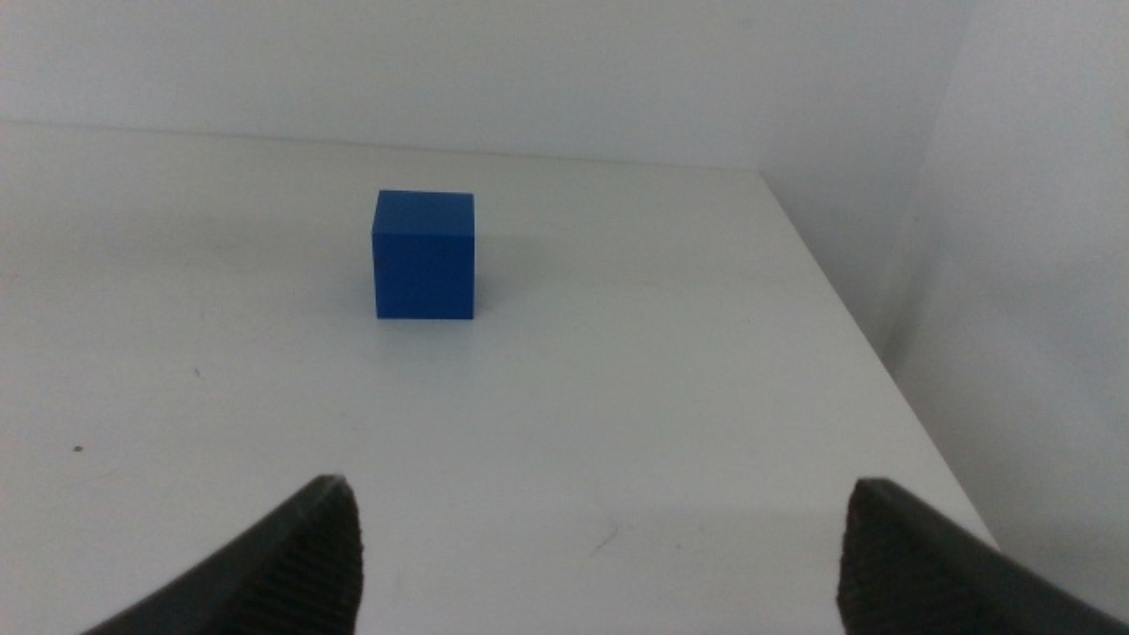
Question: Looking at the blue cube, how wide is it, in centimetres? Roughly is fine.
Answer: 5

